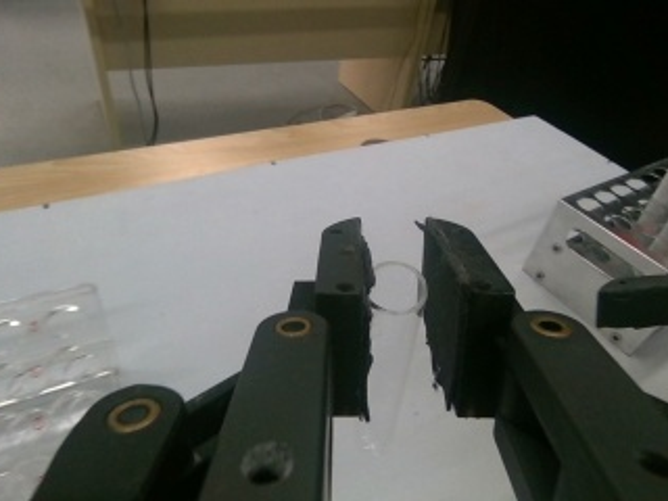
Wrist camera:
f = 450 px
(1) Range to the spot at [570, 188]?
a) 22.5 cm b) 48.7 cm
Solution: b
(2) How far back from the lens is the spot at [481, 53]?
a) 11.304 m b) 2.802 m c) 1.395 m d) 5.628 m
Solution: c
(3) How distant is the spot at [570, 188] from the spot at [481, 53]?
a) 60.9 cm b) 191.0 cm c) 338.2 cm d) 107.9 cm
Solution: d
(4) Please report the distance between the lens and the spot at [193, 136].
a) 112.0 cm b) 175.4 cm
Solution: b
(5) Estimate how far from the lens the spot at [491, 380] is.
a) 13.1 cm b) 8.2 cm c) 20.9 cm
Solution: b
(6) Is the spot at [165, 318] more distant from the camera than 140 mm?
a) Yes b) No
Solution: a
